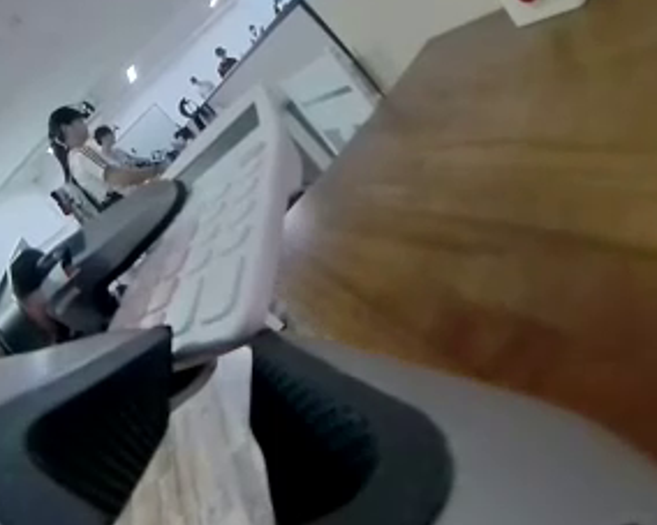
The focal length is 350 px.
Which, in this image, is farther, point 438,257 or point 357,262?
point 357,262

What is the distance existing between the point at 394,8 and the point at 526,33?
340 millimetres

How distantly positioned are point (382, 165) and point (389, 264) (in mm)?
195

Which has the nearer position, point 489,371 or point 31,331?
point 31,331

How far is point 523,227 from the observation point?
0.291 metres

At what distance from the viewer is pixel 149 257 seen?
0.177 metres

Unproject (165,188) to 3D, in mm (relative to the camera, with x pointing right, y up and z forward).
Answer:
(-92, 40, 183)

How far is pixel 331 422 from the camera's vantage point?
84 mm

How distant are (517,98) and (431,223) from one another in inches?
7.30

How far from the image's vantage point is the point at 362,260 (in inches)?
16.38

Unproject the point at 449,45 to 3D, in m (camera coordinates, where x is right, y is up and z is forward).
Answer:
(0.253, 0.384, 0.587)

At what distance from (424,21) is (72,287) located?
30.65 inches

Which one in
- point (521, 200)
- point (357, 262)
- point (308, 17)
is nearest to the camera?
point (521, 200)

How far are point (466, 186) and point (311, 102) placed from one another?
853 mm

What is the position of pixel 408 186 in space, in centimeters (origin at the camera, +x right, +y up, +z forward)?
(10.1, 9.0, 44.0)

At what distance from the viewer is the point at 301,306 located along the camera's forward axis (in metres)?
0.434

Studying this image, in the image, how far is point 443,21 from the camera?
1.995 ft

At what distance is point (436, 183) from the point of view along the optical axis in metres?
0.405

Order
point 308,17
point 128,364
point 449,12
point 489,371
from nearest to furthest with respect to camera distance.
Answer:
point 128,364 < point 489,371 < point 449,12 < point 308,17

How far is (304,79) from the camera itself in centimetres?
98.4

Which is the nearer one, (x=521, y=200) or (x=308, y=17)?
(x=521, y=200)

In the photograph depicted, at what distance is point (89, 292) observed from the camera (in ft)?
0.567

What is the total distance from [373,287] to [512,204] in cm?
15.1
